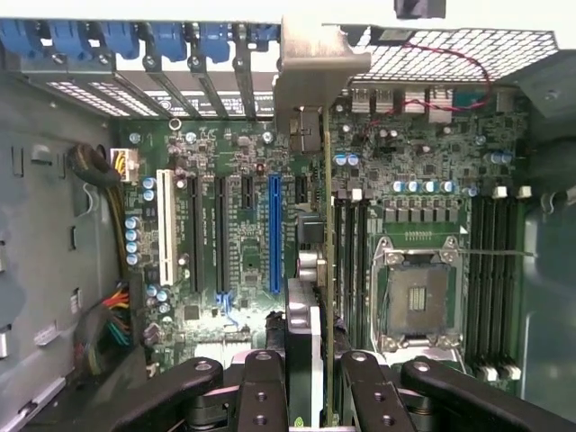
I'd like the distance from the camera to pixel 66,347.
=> Approximately 7.9 inches
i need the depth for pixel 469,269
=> Approximately 11.4 inches
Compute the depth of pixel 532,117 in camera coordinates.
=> Approximately 10.9 inches
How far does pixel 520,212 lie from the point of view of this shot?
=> Approximately 11.3 inches
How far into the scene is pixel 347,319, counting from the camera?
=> Approximately 11.2 inches
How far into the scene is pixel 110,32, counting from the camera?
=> Approximately 5.7 inches
